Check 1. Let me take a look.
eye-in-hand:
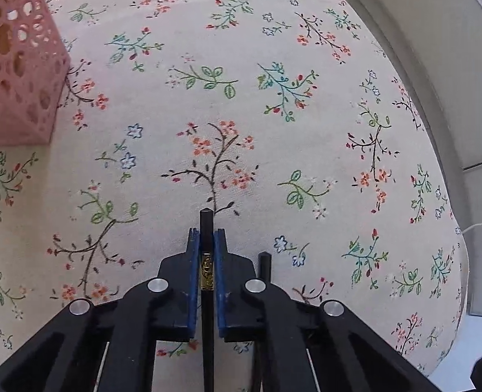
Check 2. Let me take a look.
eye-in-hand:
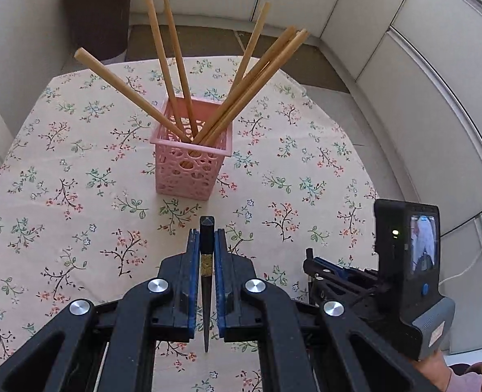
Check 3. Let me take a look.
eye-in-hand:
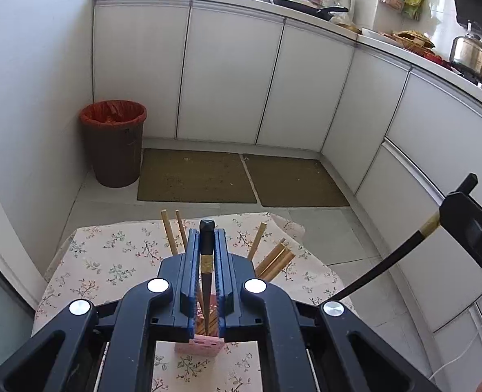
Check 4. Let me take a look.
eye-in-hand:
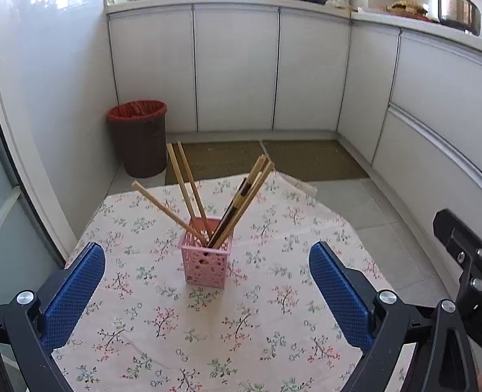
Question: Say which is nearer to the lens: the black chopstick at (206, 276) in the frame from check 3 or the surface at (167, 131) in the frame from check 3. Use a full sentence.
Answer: In the depth comparison of the black chopstick at (206, 276) in the frame from check 3 and the surface at (167, 131) in the frame from check 3, the closer one is the black chopstick at (206, 276) in the frame from check 3.

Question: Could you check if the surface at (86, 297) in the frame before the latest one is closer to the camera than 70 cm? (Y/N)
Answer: Y

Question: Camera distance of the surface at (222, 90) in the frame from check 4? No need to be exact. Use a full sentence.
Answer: From the look of it, the surface at (222, 90) in the frame from check 4 is 115 cm from the camera.

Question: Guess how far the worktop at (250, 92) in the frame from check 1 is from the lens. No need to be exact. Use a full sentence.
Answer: Looking through the camera, the worktop at (250, 92) in the frame from check 1 is about 15 cm away.

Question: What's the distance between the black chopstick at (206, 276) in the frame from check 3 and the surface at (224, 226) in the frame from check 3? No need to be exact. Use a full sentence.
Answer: Measured in 3D, the distance from the black chopstick at (206, 276) in the frame from check 3 to the surface at (224, 226) in the frame from check 3 is 43 cm.

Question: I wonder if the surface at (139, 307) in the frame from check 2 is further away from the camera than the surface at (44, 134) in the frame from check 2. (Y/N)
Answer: N

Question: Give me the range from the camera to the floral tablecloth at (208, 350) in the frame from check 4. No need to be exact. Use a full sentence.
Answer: From where the picture was taken, the floral tablecloth at (208, 350) in the frame from check 4 is about 32 cm away.

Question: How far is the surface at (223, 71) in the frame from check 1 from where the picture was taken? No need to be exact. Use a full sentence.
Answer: From the lens, the surface at (223, 71) in the frame from check 1 is about 15 cm away.

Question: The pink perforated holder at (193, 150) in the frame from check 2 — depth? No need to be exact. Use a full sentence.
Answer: Measured from the camera, the pink perforated holder at (193, 150) in the frame from check 2 is 23 cm away.

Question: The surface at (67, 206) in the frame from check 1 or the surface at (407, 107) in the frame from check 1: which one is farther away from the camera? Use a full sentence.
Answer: Of the surface at (67, 206) in the frame from check 1 and the surface at (407, 107) in the frame from check 1, the one with the larger depth is the surface at (407, 107) in the frame from check 1.

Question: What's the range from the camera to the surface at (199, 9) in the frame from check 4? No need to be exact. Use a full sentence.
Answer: The z-distance from the camera to the surface at (199, 9) in the frame from check 4 is 88 cm.

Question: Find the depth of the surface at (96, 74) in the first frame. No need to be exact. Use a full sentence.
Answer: The estimated depth of the surface at (96, 74) in the first frame from the camera is 13 cm.

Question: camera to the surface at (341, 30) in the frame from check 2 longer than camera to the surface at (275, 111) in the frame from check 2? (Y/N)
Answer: Y

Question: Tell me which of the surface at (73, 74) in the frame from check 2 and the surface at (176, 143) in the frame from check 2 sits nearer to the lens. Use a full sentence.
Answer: Weighing the surface at (73, 74) in the frame from check 2 against the surface at (176, 143) in the frame from check 2 for camera distance, the nearer is the surface at (176, 143) in the frame from check 2.

